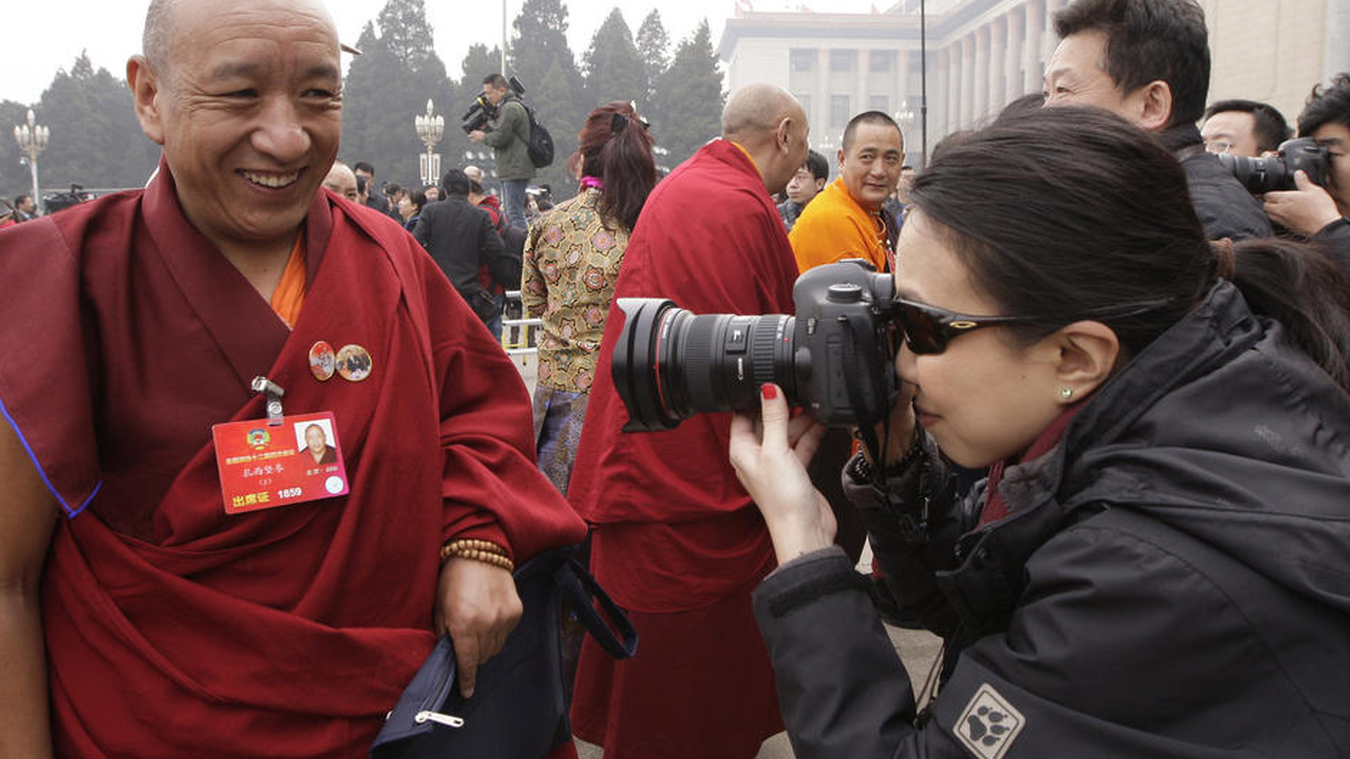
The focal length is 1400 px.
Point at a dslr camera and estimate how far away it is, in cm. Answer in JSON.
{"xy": [762, 352], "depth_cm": 121.3}
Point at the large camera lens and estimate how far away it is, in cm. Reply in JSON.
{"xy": [695, 362], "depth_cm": 122.2}
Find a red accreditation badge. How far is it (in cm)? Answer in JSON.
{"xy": [280, 462], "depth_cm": 117.3}
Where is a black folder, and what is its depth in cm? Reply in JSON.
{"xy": [478, 736], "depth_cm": 129.9}
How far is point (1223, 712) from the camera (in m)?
0.91
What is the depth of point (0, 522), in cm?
114.2
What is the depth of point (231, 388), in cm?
119.3
